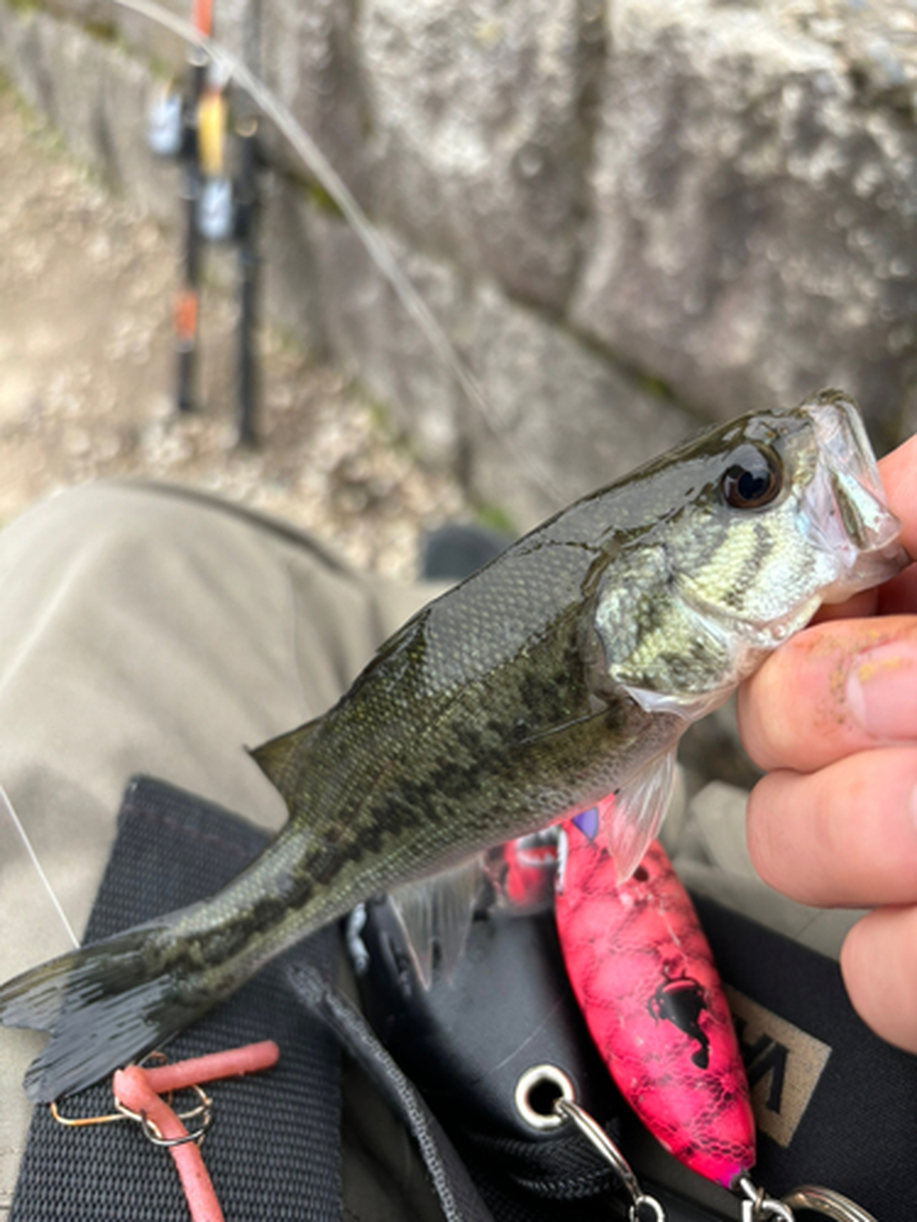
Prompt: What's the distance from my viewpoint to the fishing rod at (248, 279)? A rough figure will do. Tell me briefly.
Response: In camera coordinates, the fishing rod at (248, 279) has a depth of 1.5 m.

